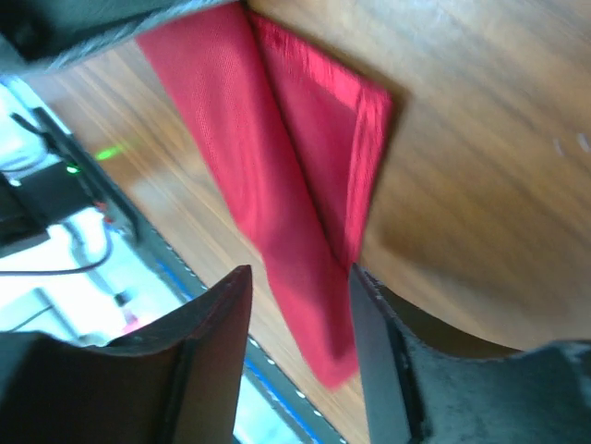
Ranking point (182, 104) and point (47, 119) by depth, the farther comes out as point (47, 119).
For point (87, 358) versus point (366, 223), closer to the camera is point (87, 358).
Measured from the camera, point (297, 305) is 7.1 inches away.
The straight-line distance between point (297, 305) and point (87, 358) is 5.6 inches.
